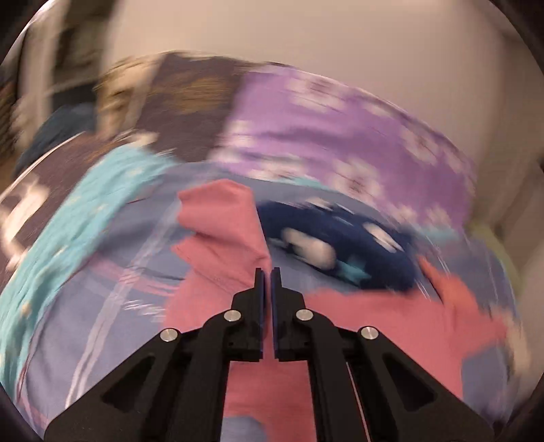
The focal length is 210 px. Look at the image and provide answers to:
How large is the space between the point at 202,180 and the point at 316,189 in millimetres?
367

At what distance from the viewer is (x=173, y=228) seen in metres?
0.393

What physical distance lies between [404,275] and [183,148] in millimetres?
853

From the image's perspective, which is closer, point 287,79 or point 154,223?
point 154,223

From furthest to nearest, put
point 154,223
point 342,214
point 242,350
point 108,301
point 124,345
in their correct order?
point 342,214 > point 154,223 > point 108,301 > point 124,345 > point 242,350

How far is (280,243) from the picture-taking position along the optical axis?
1.379 feet

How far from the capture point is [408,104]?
0.831 meters

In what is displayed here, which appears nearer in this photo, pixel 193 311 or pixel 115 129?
pixel 193 311

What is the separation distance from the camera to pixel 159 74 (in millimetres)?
718

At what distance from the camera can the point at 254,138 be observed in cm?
81.0

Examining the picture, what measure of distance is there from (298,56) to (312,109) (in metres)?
0.321

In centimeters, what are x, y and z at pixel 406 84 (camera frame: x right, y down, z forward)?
(75.0, -74.4, 77.1)

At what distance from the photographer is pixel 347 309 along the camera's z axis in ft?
1.011

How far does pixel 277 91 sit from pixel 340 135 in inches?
13.38

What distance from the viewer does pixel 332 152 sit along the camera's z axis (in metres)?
0.833

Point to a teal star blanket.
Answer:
(68,221)

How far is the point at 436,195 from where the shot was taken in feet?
2.830

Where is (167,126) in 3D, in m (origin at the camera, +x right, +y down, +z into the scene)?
(-0.448, -0.414, 0.776)
